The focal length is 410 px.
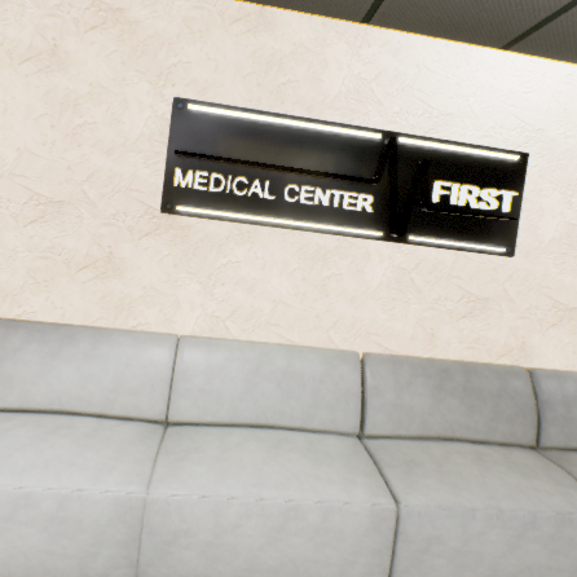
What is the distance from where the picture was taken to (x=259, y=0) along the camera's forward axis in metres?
2.46

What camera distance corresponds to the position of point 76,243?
260 centimetres

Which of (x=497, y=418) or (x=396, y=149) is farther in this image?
(x=497, y=418)

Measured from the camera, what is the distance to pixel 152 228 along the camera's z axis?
2.65 metres

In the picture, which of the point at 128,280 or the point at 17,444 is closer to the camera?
the point at 17,444

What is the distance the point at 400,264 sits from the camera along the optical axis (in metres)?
2.94

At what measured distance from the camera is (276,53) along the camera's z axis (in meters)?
2.59

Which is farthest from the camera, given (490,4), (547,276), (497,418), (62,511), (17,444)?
(547,276)

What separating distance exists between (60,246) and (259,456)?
69.5 inches

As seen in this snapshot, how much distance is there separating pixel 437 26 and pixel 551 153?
125 cm

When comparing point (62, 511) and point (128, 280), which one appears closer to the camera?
point (62, 511)

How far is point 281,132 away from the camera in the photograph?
2.63 metres

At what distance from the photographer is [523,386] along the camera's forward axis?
2.98 meters

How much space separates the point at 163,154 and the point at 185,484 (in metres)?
1.90

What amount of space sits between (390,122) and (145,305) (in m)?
2.07

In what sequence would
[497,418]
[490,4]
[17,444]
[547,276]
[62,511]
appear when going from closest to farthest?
[62,511] < [17,444] < [490,4] < [497,418] < [547,276]

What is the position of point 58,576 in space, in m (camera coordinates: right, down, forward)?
(-1.03, 1.28, 1.97)

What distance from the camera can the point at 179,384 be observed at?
2553 mm

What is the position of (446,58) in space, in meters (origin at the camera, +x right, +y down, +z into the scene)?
(1.10, -1.60, 2.76)

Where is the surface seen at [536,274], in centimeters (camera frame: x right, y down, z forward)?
(181, -12, 310)

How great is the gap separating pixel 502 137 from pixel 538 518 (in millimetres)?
2335

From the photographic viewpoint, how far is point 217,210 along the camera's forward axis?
8.67ft

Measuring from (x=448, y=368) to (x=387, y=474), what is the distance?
89 cm
